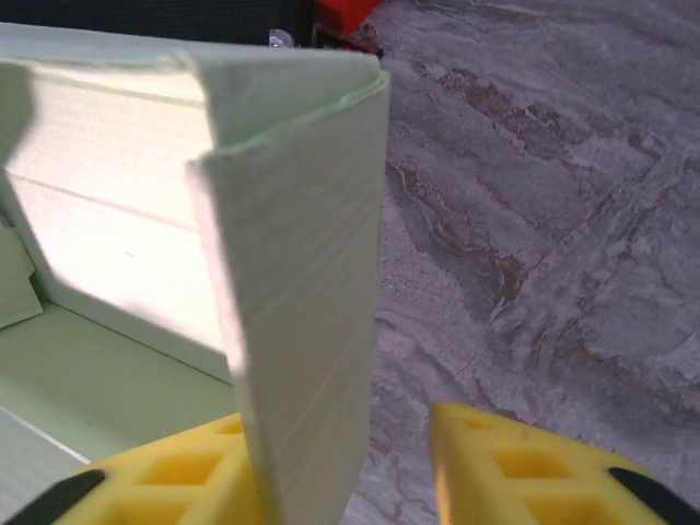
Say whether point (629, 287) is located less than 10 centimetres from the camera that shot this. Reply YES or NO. NO
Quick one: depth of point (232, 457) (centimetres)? Roughly 6.9 centimetres from the viewpoint.
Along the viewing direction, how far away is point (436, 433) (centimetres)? About 8.7 centimetres from the camera.
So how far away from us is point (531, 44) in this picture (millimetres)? Close to 349 millimetres.
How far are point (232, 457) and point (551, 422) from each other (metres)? About 0.238 metres apart.
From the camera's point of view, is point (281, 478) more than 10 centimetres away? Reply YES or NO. NO
